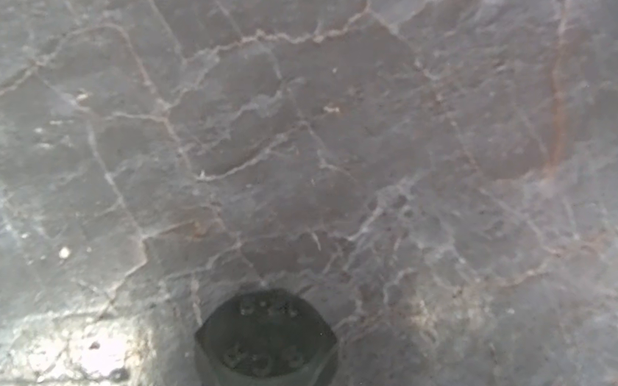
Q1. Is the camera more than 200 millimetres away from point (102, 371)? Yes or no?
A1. no

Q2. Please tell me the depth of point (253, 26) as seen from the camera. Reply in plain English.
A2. The camera sees point (253, 26) at a depth of 84 millimetres.

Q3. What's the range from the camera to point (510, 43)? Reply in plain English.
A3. The z-distance from the camera to point (510, 43) is 88 millimetres.

